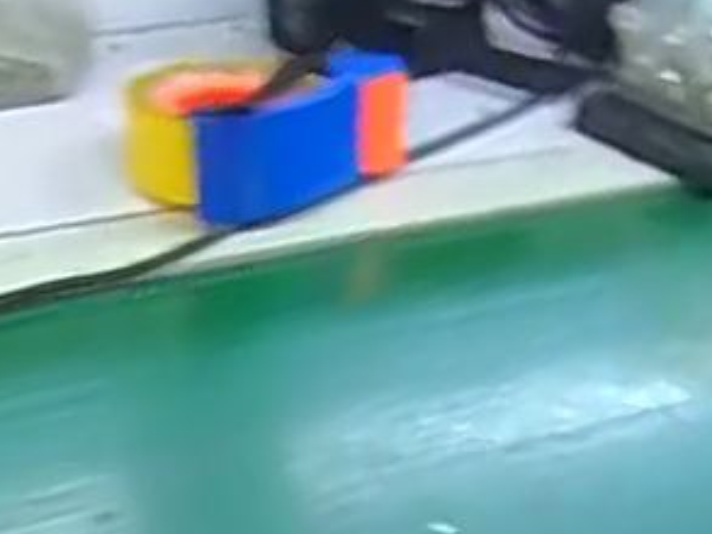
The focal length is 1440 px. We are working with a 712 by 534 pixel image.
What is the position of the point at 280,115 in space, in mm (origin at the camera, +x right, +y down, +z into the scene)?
(-40, -80, 766)

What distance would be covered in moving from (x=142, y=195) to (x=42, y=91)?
0.375ft

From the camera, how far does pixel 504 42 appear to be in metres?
1.04

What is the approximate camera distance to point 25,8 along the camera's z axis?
839 millimetres

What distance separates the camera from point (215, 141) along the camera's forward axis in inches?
29.77

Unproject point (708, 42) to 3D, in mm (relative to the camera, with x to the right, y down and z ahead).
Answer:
(223, -143, 938)

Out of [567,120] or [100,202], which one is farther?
[567,120]

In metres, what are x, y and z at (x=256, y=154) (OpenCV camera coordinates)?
(-0.053, -0.060, 0.766)

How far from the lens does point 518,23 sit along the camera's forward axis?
1.03 metres

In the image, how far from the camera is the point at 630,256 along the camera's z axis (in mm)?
970

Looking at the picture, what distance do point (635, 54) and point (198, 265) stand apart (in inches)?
14.37

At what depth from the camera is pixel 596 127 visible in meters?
0.91

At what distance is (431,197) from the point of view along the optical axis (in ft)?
2.69

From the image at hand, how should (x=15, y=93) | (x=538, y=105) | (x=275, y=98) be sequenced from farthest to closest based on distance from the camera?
(x=538, y=105) → (x=15, y=93) → (x=275, y=98)

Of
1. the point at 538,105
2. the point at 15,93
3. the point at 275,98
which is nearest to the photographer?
the point at 275,98

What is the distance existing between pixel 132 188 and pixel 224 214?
63mm

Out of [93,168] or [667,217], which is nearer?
[93,168]

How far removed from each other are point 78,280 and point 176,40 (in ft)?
1.07

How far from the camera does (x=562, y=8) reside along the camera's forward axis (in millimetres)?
1017

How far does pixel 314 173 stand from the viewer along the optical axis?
0.80 metres

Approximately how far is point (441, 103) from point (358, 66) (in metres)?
0.14

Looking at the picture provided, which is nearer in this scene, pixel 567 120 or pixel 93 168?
pixel 93 168

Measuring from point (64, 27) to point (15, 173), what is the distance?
4.46 inches
